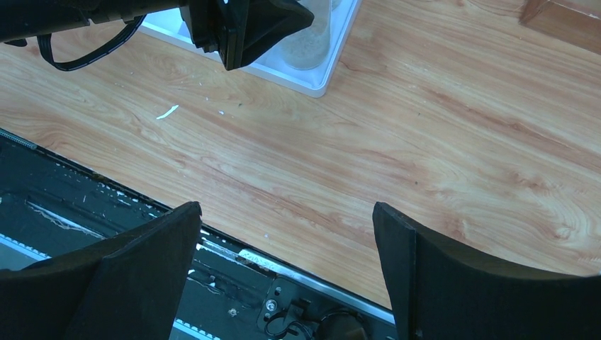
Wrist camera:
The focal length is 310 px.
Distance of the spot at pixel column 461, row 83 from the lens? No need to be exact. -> about 36 cm
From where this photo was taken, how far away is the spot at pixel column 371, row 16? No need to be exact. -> about 37 cm
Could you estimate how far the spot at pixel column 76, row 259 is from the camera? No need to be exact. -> about 8 cm
